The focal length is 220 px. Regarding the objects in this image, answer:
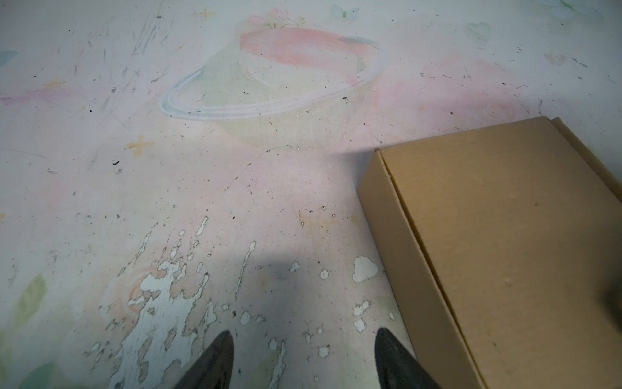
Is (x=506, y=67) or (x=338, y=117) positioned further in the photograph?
(x=506, y=67)

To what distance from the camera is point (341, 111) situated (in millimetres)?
241

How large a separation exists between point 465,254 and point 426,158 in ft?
0.205

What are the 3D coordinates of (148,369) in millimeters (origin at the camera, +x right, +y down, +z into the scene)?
(-101, 95, 142)

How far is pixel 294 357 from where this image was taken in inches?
5.81

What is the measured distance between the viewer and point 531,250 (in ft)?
0.418

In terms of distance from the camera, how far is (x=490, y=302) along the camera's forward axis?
0.115 meters

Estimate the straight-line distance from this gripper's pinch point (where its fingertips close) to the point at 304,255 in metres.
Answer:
0.083

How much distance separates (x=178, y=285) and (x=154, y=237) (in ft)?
0.147

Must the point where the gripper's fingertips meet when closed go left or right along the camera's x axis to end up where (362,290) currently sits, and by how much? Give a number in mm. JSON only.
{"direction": "right", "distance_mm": 47}

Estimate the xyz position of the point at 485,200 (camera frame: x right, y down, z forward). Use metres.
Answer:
(0.116, -0.007, 0.138)

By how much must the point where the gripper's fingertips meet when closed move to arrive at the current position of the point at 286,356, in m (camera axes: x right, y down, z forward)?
(-0.010, 0.039, 0.054)

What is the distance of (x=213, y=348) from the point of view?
8.2 cm

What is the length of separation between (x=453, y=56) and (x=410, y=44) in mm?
57

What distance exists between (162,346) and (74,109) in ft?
0.817

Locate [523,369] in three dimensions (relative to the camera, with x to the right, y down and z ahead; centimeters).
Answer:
(10.6, 7.0, 10.4)

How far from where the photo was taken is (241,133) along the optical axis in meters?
0.223

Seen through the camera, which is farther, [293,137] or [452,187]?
[293,137]

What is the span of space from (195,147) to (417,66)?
28.3 cm

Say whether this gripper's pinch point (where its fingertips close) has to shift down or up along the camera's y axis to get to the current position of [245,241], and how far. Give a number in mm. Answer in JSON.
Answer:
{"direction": "up", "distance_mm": 28}

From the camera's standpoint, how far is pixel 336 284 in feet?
0.548

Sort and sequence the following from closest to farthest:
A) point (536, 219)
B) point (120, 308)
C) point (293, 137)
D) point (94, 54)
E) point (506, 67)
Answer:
point (536, 219) < point (120, 308) < point (293, 137) < point (94, 54) < point (506, 67)

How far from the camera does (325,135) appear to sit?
0.226 metres

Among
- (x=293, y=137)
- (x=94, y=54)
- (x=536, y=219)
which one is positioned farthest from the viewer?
(x=94, y=54)

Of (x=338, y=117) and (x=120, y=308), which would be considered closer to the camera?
(x=120, y=308)

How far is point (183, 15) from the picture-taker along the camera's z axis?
303 mm

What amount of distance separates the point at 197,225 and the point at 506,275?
21.2 cm
